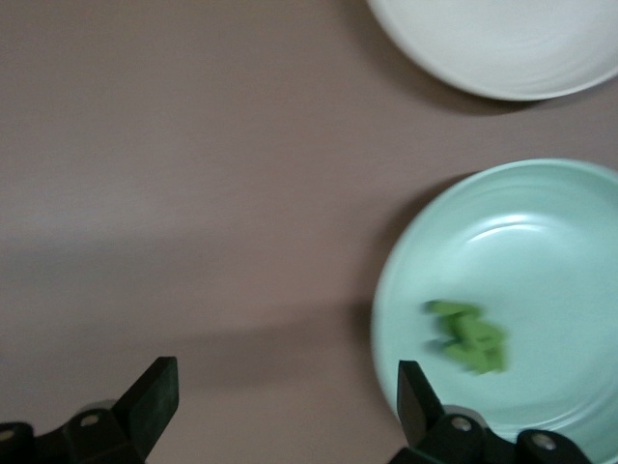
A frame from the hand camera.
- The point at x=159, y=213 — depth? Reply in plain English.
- Estimated at 23.6 centimetres.
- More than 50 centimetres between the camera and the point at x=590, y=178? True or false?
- false
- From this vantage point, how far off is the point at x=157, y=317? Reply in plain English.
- 23.8 centimetres.
